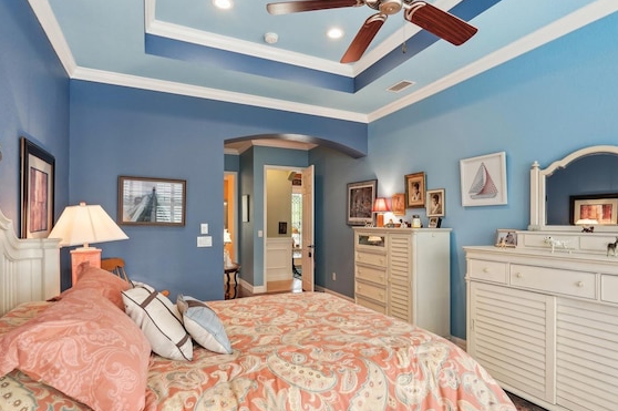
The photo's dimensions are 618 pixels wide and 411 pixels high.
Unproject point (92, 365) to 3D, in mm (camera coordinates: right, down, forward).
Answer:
(-634, 468, 963)

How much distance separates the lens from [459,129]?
11.5 ft

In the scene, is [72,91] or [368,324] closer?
[368,324]

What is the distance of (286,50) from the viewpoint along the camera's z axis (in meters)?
3.49

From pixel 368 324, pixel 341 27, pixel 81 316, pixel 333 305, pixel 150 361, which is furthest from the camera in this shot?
pixel 341 27

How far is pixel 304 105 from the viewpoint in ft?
14.3

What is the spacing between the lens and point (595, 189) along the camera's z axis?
7.83 feet

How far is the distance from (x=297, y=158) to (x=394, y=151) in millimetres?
2649

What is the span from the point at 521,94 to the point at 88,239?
12.2 ft

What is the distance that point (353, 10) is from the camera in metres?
2.80

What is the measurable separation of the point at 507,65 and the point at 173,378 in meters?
3.48

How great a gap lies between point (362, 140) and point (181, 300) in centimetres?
371

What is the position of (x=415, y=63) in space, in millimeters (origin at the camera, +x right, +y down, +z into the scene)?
(1025, -1353, 3210)

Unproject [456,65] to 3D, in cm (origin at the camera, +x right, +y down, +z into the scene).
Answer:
(145, -136, 328)

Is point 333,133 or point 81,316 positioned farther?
point 333,133

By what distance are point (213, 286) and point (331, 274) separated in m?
2.50

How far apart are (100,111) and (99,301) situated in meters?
2.86

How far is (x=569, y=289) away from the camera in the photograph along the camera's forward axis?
2.10 m

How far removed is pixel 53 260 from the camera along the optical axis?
2024 mm

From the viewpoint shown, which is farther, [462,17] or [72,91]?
[72,91]

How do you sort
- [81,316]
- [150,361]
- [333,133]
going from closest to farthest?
1. [81,316]
2. [150,361]
3. [333,133]

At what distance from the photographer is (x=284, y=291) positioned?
20.5 feet

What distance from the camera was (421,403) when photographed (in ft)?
4.43
